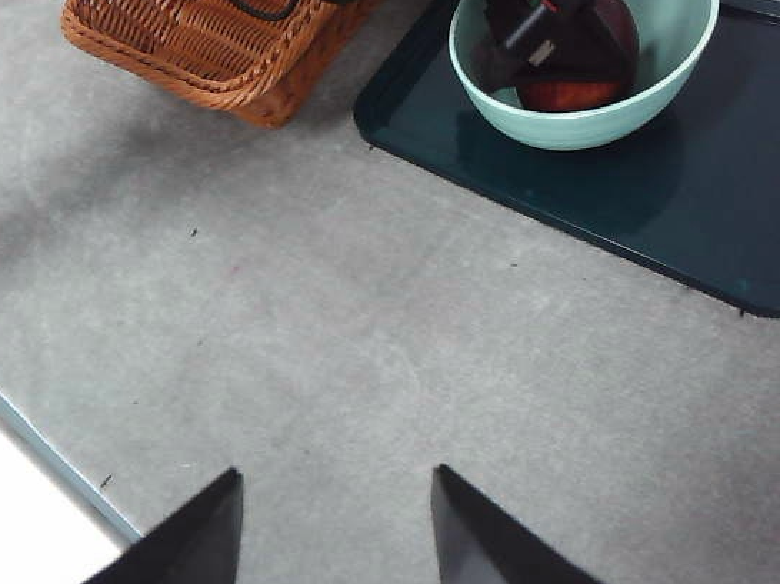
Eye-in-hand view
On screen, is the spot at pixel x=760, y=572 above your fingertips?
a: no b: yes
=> a
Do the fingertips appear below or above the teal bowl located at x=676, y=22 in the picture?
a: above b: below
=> b
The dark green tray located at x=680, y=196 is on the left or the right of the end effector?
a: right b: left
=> a
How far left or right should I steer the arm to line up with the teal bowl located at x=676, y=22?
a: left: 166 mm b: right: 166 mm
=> b
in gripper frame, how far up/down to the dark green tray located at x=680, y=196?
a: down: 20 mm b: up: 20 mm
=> b
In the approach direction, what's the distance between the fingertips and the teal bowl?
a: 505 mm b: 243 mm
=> b
